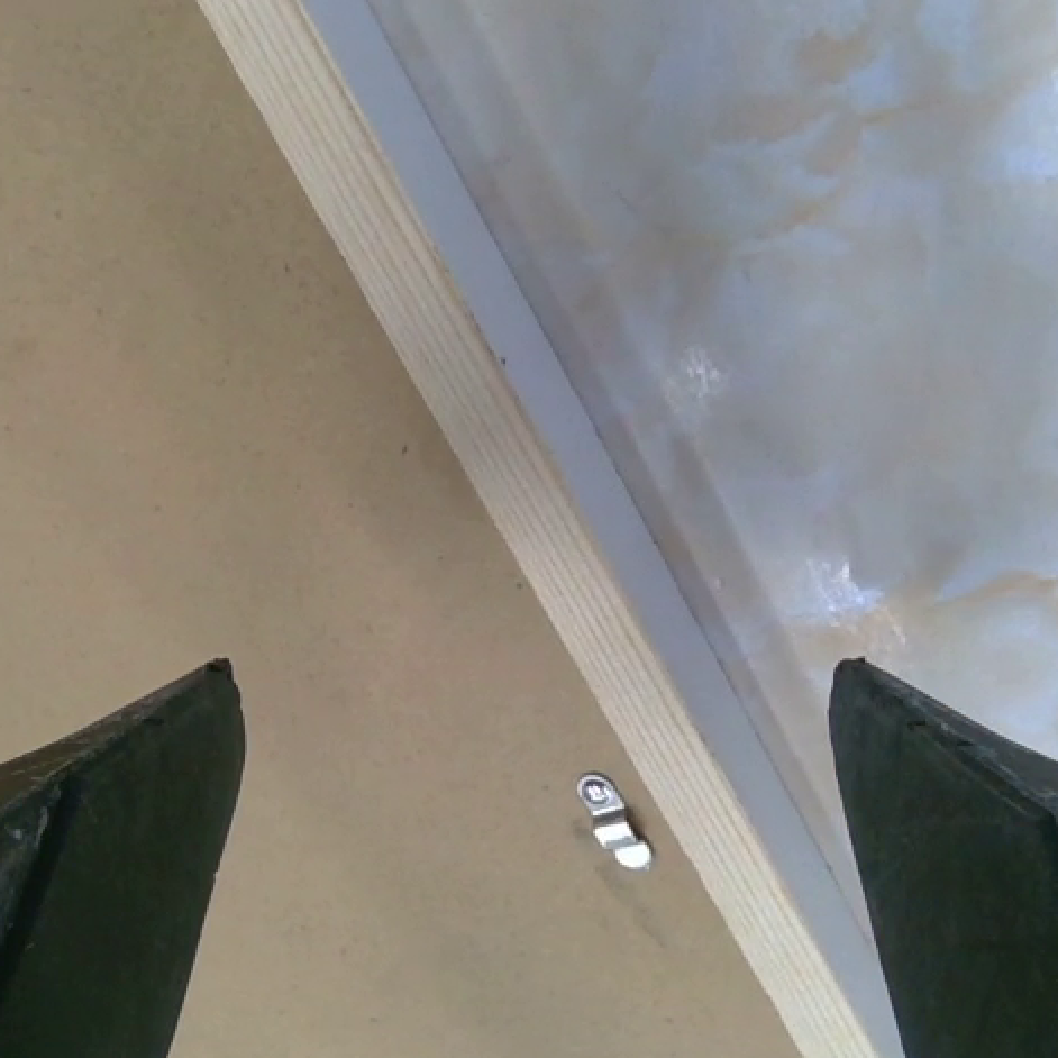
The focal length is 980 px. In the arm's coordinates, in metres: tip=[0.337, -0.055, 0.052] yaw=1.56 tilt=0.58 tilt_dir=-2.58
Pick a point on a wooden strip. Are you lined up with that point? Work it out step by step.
Wooden strip: at (353, 129)
Spot straight below the gripper: (601, 589)
Offset right in the image ~ -0.045 m
Offset up in the image ~ 0.079 m
Image right, in the arm's axes = (cos(yaw), sin(yaw)) = (cos(1.56), sin(1.56)) = (0.011, 1.000)
Image up, in the arm's axes = (-sin(yaw), cos(yaw)) = (-1.000, 0.011)
Move = offset right * image right + offset up * image up = -0.045 * (0.011, 1.000) + 0.079 * (-1.000, 0.011) = (-0.079, -0.044) m
New position = tip + move = (0.337, -0.055) + (-0.079, -0.044) = (0.258, -0.099) m
Distance to move = sqrt((-0.079)**2 + (-0.044)**2) = 0.090 m
Lined up (within 0.02 m)? 0.090 >= 0.02, so no
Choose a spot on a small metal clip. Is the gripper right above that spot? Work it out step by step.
Small metal clip: at (623, 843)
Spot straight below the gripper: (601, 589)
Offset right in the image ~ 0.004 m
Offset up in the image ~ -0.061 m
Image right, in the arm's axes = (cos(yaw), sin(yaw)) = (cos(1.56), sin(1.56)) = (0.011, 1.000)
Image up, in the arm's axes = (-sin(yaw), cos(yaw)) = (-1.000, 0.011)
Move = offset right * image right + offset up * image up = 0.004 * (0.011, 1.000) + (-0.061) * (-1.000, 0.011) = (0.061, 0.003) m
New position = tip + move = (0.337, -0.055) + (0.061, 0.003) = (0.398, -0.052) m
Distance to move = sqrt(0.061**2 + 0.003**2) = 0.061 m
Lined up (within 0.02 m)? 0.061 >= 0.02, so no
